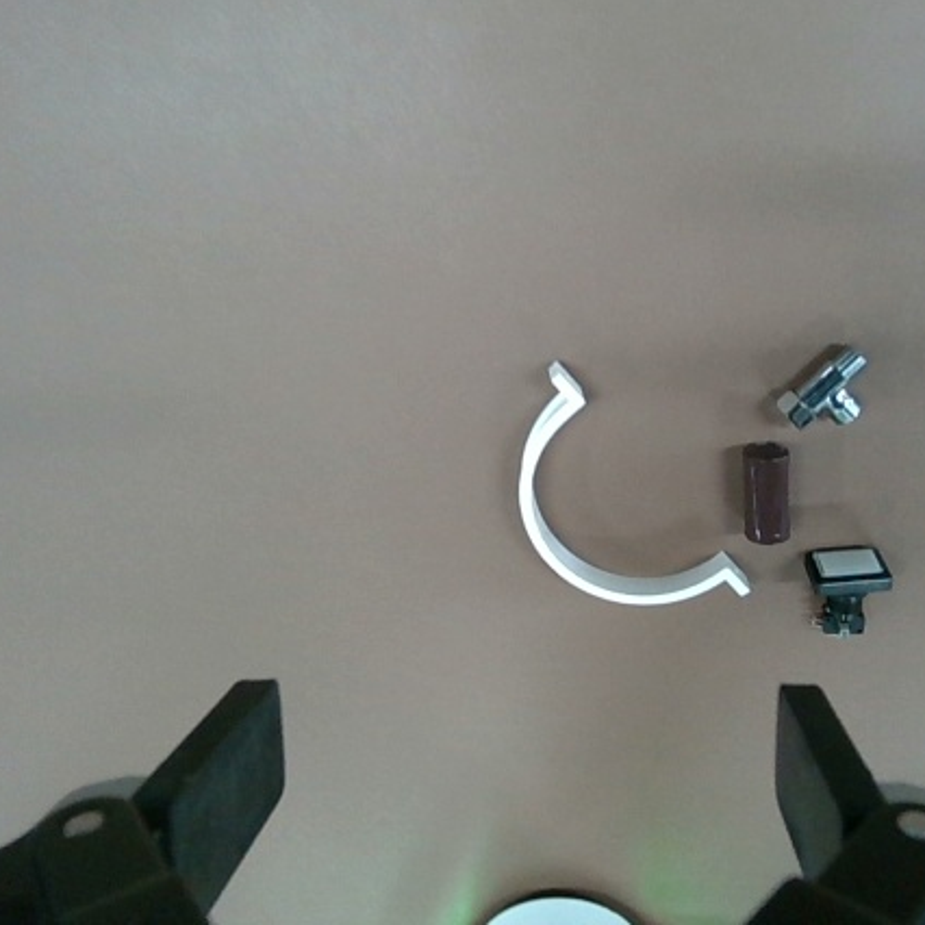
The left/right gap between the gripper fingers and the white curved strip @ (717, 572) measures 10.0 cm right.
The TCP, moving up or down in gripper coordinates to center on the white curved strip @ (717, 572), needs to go 7.9 cm down.
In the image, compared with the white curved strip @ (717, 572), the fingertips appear lower.
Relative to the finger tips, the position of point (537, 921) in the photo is lower.
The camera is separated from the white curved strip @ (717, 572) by 56.3 cm.
